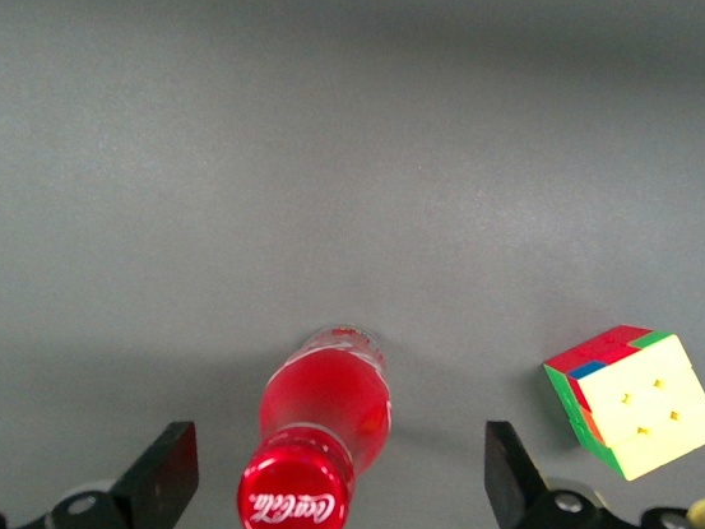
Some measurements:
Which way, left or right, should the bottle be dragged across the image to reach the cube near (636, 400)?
Right

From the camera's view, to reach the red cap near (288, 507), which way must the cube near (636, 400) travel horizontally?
Left

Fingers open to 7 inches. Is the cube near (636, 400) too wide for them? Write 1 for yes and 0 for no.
0

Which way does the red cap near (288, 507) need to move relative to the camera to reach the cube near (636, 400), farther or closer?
Farther

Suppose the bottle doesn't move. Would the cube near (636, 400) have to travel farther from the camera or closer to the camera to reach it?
Closer

